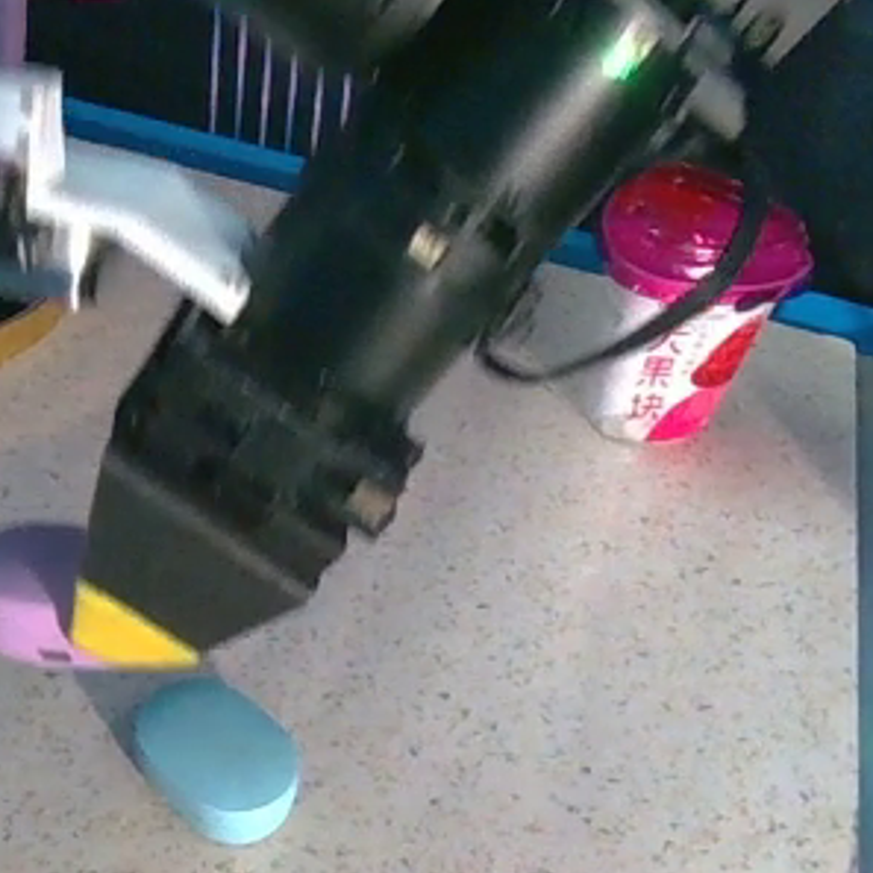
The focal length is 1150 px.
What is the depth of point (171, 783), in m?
0.362
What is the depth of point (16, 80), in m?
0.239
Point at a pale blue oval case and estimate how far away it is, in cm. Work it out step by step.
Pixel: (216, 759)
Opposite edges: (154, 693), (283, 822)
Size in the image = √((283 − 154)² + (822 − 693)²) = 182 px
Actual size ≈ 6.1 cm
Depth = focal length × actual size / size in the image = 1150 × 6.1 / 182 = 38.5 cm
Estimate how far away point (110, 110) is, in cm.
79.8
